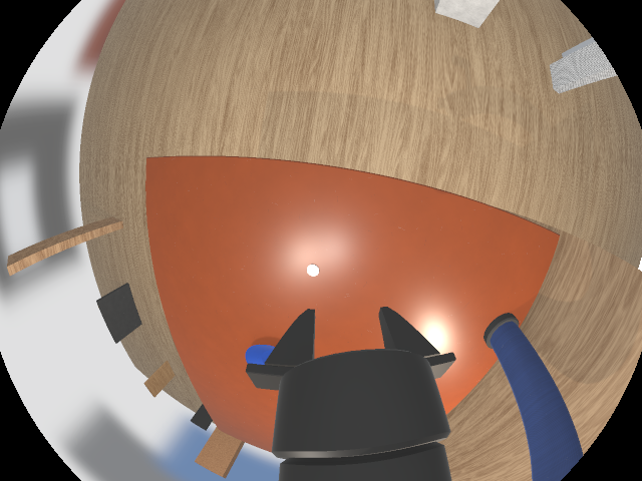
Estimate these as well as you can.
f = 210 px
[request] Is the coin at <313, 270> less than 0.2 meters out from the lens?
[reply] No
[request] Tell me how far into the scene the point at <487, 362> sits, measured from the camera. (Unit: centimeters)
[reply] 35.0
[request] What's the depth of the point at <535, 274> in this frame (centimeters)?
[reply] 27.2
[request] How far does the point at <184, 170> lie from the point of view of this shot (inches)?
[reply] 14.6
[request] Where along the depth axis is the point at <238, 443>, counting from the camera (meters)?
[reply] 1.349
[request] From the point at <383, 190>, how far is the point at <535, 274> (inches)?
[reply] 14.9
